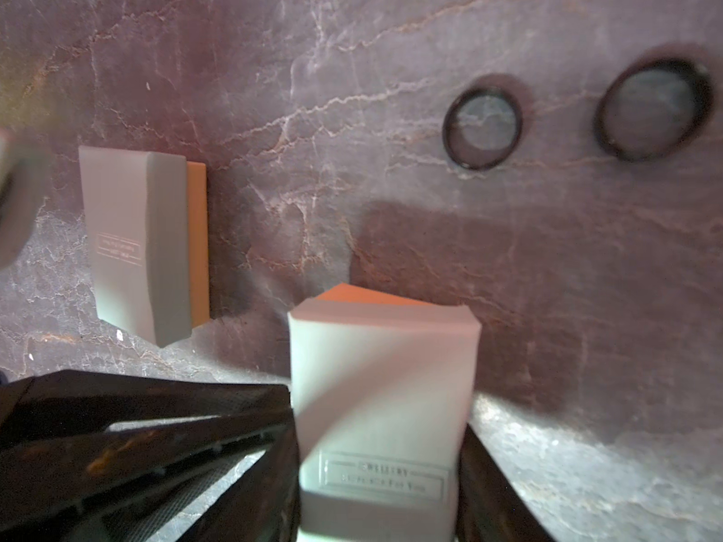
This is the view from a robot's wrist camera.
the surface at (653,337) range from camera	3.4 in.
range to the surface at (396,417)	3.1 in.
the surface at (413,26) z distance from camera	3.9 in.
